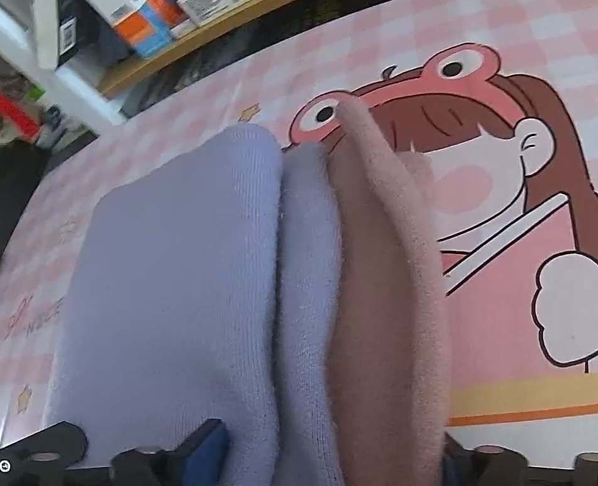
> which is deeper the spot at <126, 176> or the spot at <51, 189>
The spot at <51, 189>
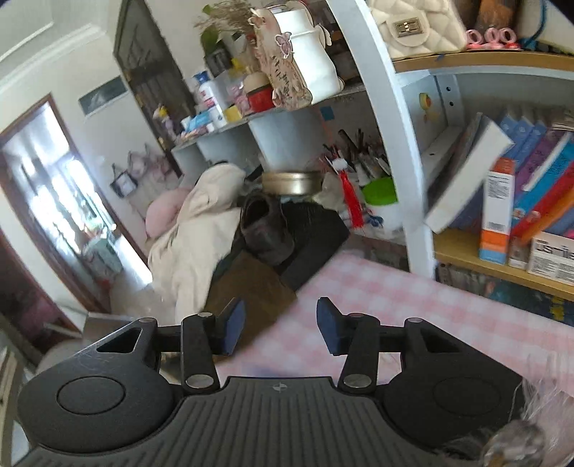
> which is deeper the spot at <343, 101> or the spot at <182, 309>
The spot at <343, 101>
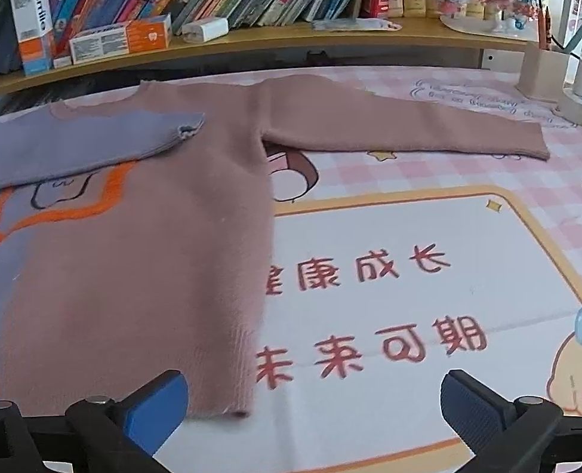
> which is deeper the spot at <533, 24> or the spot at <141, 136>
The spot at <533, 24>
